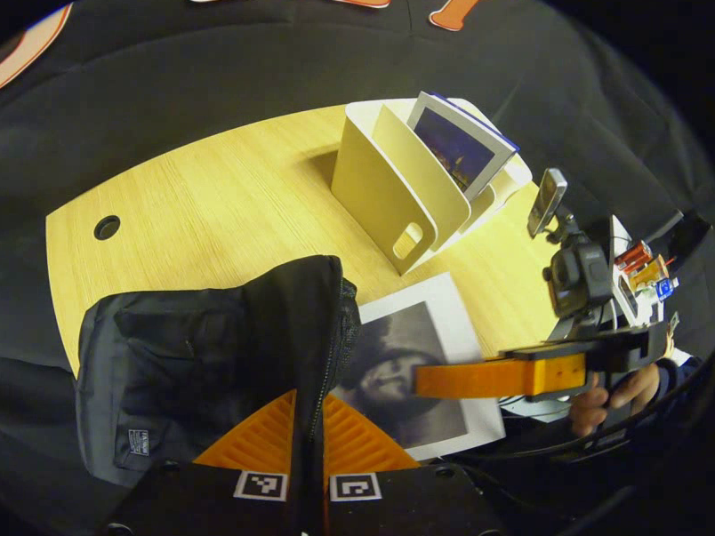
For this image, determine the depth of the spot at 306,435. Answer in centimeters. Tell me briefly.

The depth is 9.1 cm.

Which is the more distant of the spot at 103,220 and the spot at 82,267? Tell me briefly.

Farther: the spot at 103,220

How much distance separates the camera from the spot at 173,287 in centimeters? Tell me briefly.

The camera is 36.2 cm from the spot at 173,287.

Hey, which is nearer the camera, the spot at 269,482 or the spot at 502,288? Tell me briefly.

The closer one is the spot at 269,482.

